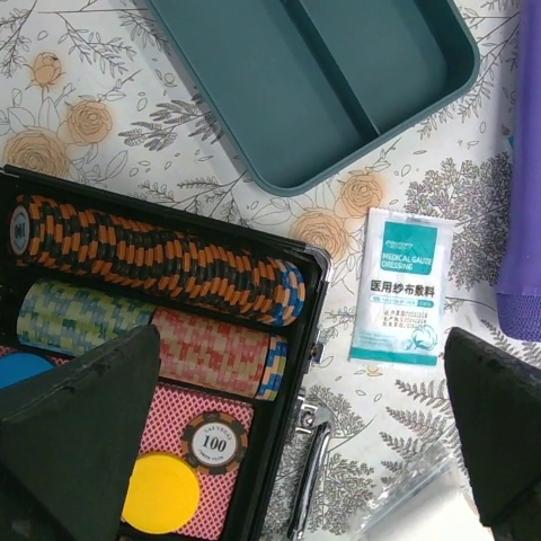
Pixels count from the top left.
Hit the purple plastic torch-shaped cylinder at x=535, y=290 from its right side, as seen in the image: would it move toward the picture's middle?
Yes

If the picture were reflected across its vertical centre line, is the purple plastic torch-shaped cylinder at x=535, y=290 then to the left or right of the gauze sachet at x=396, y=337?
Left

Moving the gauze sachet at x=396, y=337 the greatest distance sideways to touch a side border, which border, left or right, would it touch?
Left

